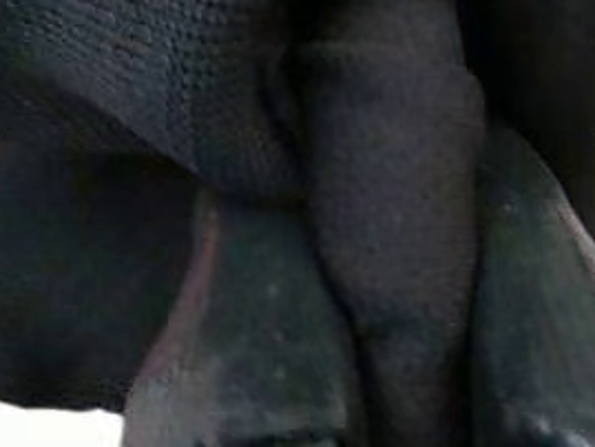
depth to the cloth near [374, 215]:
0.063 m
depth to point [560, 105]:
0.095 m
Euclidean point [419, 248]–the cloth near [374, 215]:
0.004 m
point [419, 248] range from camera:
0.062 m
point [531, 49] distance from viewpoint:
0.085 m
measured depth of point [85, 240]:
0.120 m
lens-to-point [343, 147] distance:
0.065 m
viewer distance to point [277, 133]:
0.066 m
